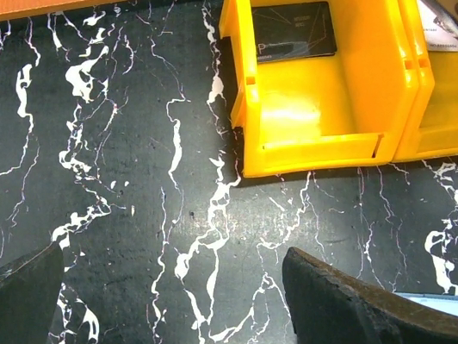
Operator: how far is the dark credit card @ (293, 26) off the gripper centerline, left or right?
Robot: 11.2 centimeters to the right to line up with the dark credit card @ (293, 26).
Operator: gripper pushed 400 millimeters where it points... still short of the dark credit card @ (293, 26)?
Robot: no
